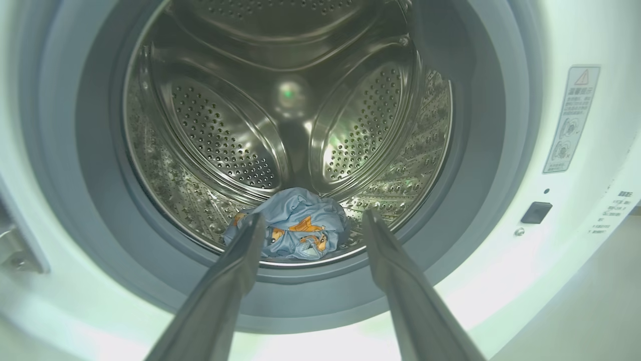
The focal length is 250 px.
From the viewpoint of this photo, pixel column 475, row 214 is 199 mm away.
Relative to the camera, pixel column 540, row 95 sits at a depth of 150 mm.
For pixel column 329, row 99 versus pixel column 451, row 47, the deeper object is pixel column 329, row 99.
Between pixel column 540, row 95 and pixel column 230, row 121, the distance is 451 mm.
